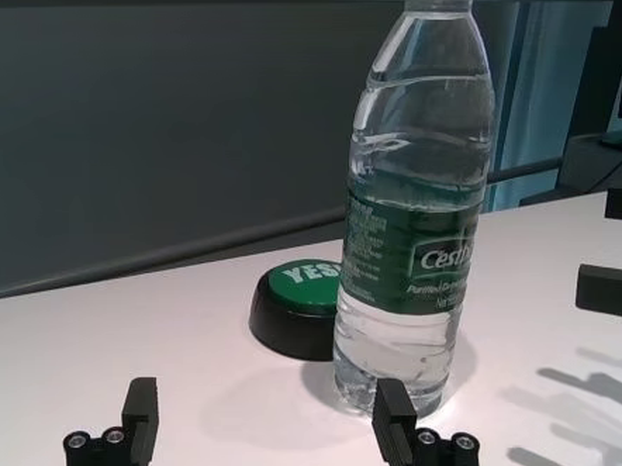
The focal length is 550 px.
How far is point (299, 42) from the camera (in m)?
0.929
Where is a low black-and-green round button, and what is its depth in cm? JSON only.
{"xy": [293, 304], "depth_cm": 33.9}
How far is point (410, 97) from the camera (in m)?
0.222
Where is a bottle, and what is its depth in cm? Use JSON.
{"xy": [421, 140], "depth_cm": 22.4}
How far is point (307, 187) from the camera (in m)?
1.071
